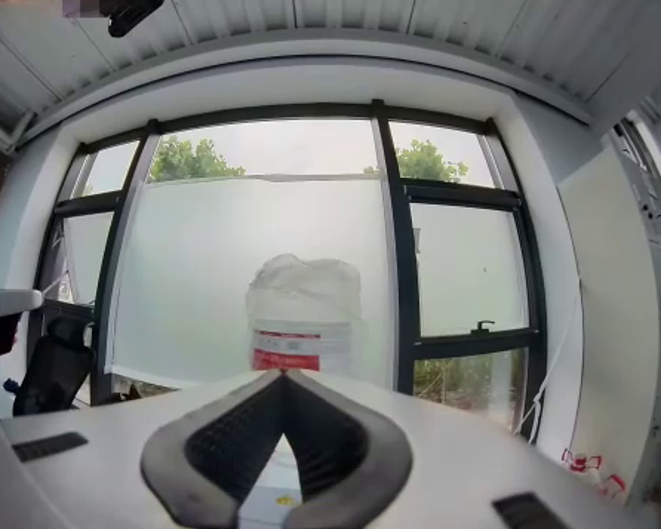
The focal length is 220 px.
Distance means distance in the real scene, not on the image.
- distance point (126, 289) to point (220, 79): 141.2 centimetres
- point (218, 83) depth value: 103.1 centimetres
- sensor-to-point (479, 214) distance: 121.6 centimetres
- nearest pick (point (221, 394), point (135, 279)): point (221, 394)
